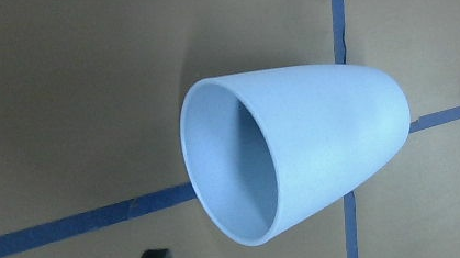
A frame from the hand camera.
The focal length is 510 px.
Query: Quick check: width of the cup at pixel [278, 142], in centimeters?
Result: 7.0 centimetres
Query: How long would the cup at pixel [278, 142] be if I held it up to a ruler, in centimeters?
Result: 11.8 centimetres
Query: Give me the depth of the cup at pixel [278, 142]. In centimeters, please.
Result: 20.7 centimetres
